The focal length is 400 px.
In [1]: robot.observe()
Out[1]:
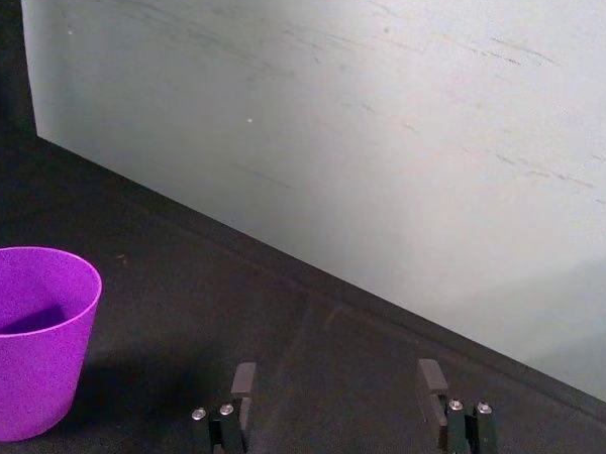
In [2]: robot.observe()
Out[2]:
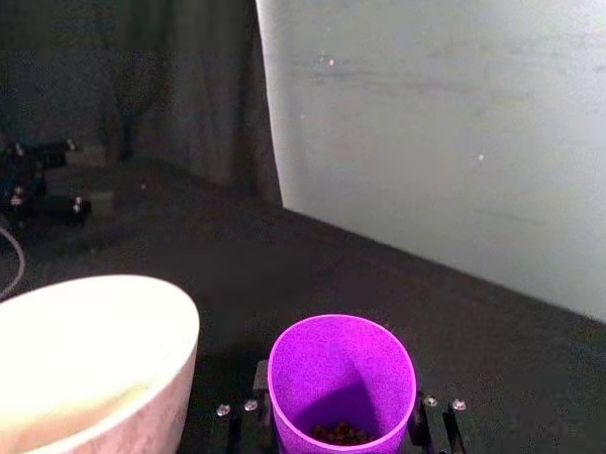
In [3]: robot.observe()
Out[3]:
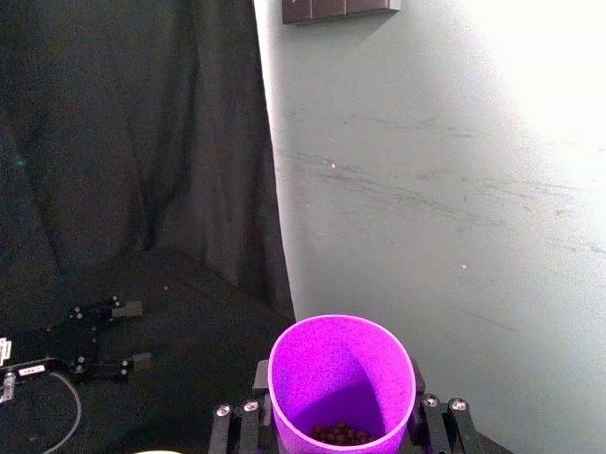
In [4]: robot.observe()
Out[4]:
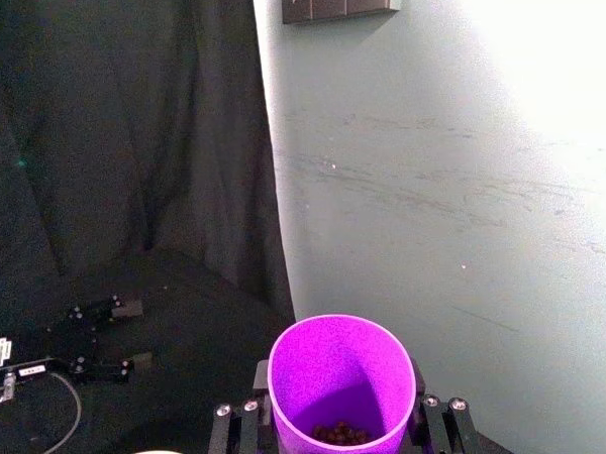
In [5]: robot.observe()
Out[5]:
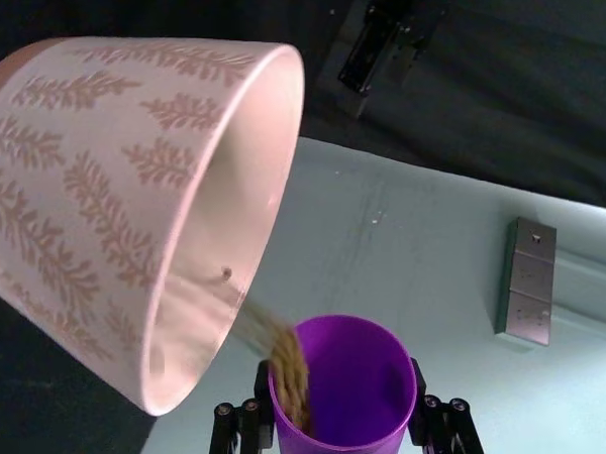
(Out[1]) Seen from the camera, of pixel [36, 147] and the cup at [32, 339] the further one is pixel [36, 147].
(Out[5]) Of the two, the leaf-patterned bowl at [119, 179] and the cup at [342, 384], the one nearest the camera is the leaf-patterned bowl.
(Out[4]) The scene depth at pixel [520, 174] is 0.603 metres.
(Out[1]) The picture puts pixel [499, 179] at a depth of 0.607 metres.
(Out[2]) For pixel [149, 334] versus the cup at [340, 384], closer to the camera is the cup at [340, 384].
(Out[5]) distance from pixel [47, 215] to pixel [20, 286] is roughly 0.026 metres
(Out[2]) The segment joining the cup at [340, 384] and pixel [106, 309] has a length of 0.167 metres.
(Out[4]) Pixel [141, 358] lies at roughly 0.426 metres from the camera.
